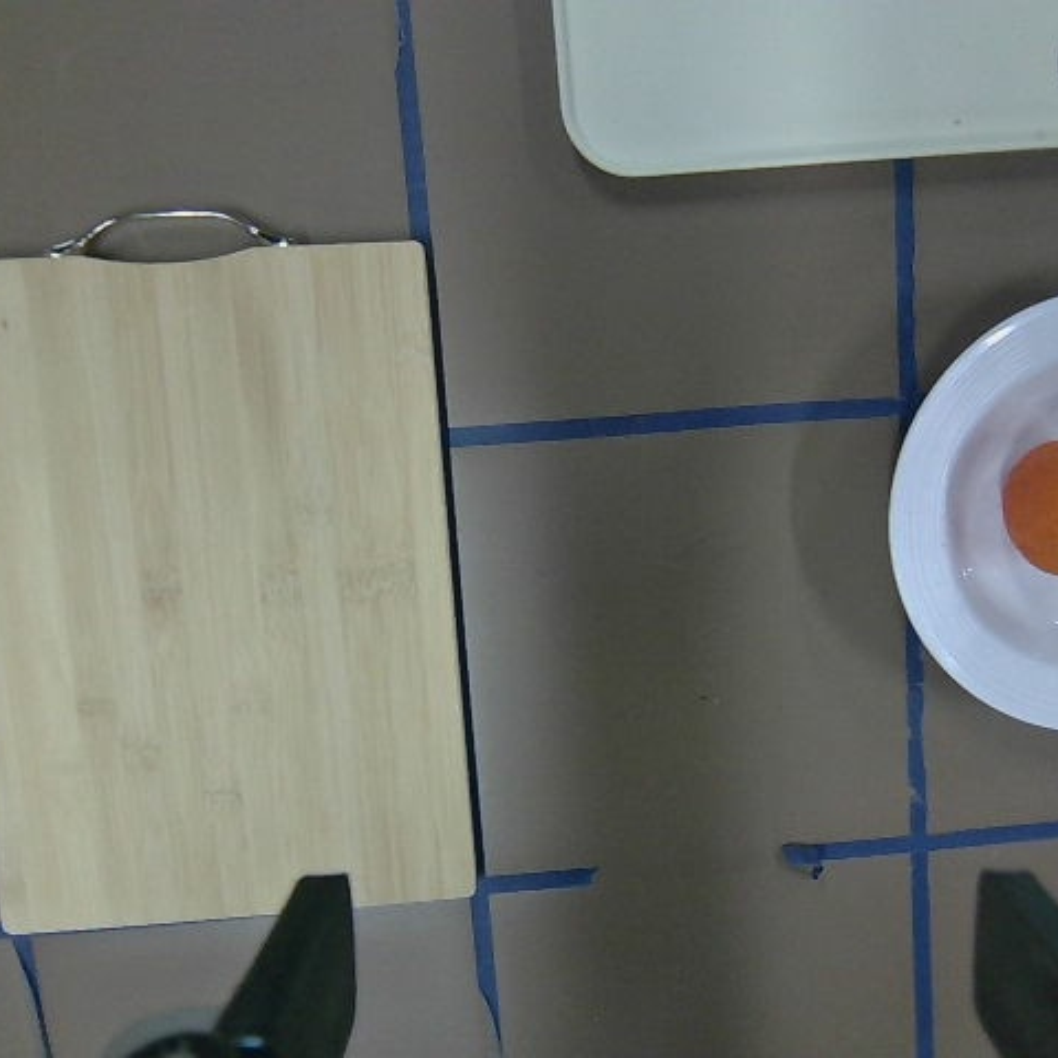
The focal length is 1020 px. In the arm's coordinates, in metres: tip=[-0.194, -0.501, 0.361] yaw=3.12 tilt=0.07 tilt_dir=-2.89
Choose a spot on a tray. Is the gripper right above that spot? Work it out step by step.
Tray: pixel (675, 87)
Where the gripper would land: (557, 578)
Offset right in the picture ≈ 0.063 m
Offset up in the picture ≈ 0.239 m
Picture right, in the arm's axes = (cos(yaw), sin(yaw)) = (cos(3.12), sin(3.12)) = (-1.000, 0.022)
Picture up, in the arm's axes = (-sin(yaw), cos(yaw)) = (-0.022, -1.000)
Move = offset right × picture right + offset up × picture up = 0.063 × (-1.000, 0.022) + 0.239 × (-0.022, -1.000) = (-0.068, -0.238) m
Target = tip + move = (-0.194, -0.501) + (-0.068, -0.238) = (-0.262, -0.739) m
Distance to move = √((-0.068)² + (-0.238)²) = 0.248 m
Lined up (within 0.02 m)? 0.248 ≥ 0.02, so no
